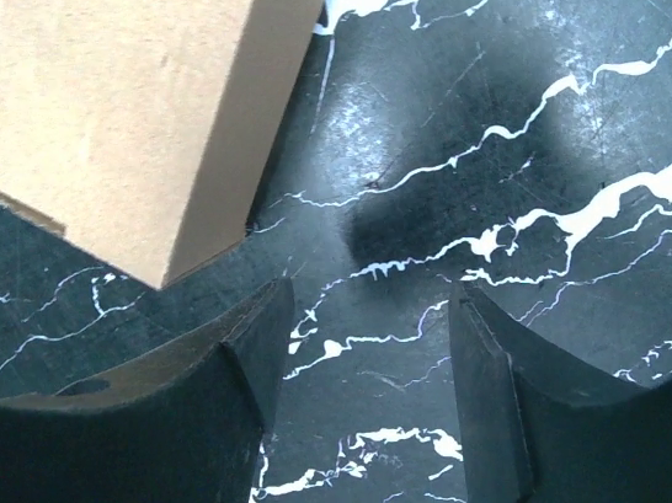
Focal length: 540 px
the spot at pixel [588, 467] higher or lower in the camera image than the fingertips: lower
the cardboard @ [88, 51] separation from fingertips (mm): 92
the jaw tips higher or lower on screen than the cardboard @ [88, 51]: lower
